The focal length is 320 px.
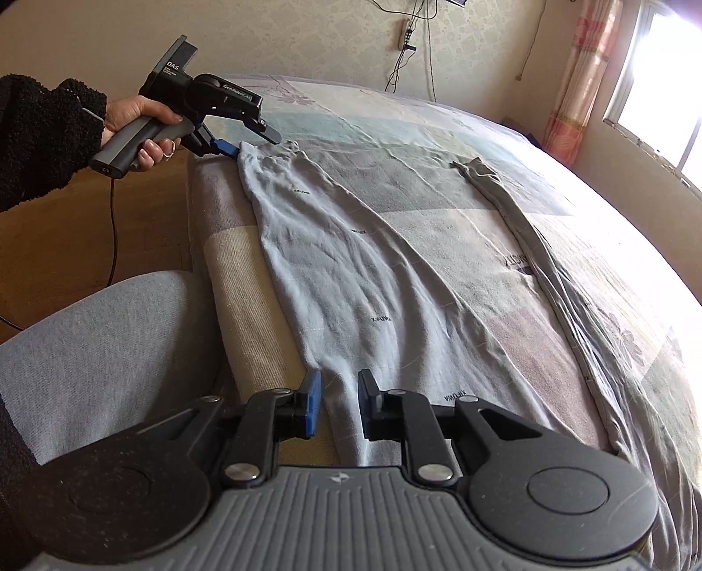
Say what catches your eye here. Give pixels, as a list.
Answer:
- trailing cable (115, 238)

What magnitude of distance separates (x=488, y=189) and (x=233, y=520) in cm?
58.0

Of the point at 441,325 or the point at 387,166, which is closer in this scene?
the point at 441,325

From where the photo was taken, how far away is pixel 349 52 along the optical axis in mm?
1396

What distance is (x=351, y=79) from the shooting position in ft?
5.017

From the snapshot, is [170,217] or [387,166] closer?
[387,166]

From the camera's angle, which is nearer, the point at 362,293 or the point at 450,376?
the point at 450,376

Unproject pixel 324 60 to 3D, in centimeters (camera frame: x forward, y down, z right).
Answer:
(138.7, -127.3, -7.9)

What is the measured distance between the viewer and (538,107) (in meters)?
1.968

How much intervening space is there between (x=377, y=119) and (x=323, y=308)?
0.634 m

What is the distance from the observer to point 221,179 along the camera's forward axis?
0.366m

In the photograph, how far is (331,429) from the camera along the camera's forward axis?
0.189 metres

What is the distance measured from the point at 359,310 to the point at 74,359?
23.2 centimetres

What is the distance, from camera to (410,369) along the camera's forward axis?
229mm

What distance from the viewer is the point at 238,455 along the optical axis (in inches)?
2.49

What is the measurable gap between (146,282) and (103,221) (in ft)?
3.609

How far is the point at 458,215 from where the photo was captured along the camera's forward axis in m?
0.415

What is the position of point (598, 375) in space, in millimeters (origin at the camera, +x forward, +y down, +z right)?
(260, 78, 274)
